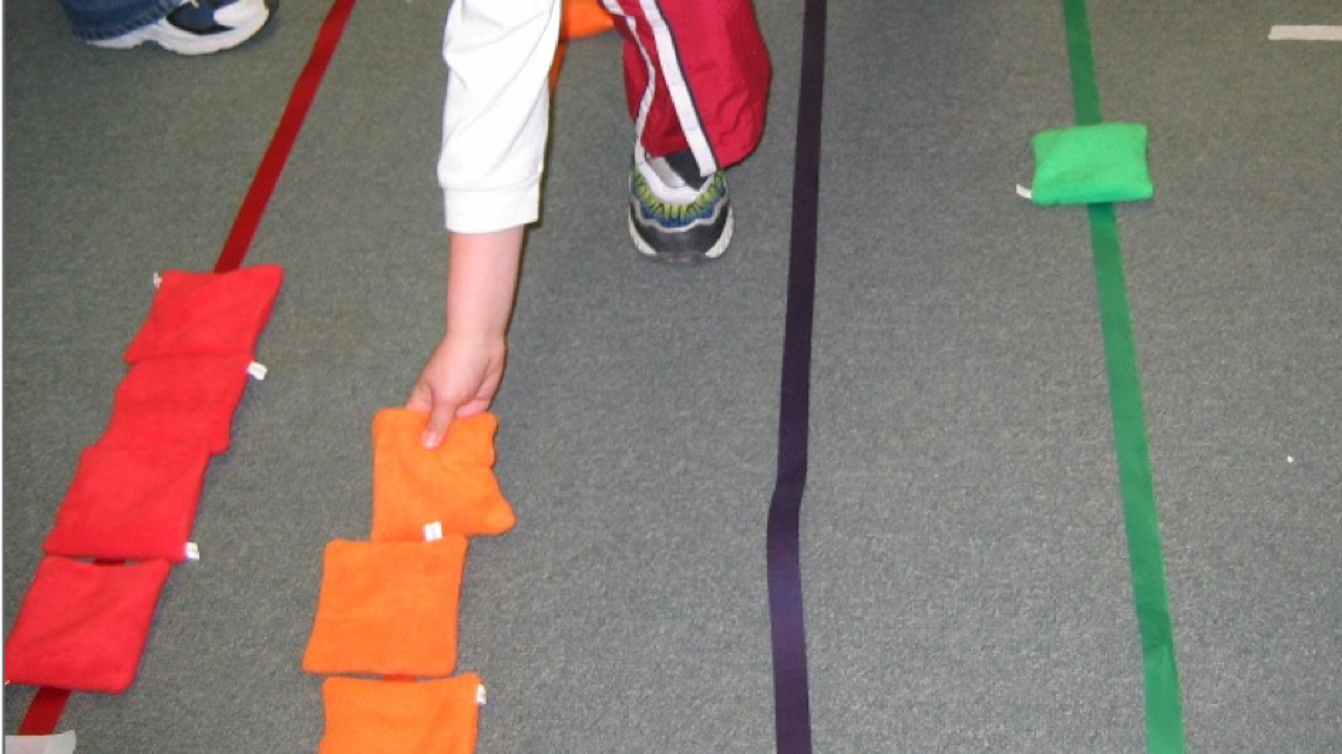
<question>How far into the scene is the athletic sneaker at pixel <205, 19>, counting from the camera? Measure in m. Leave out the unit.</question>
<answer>1.67</answer>
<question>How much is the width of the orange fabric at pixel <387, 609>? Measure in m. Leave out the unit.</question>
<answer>0.14</answer>
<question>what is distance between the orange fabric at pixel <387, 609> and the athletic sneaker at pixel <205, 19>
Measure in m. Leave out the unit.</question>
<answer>0.80</answer>
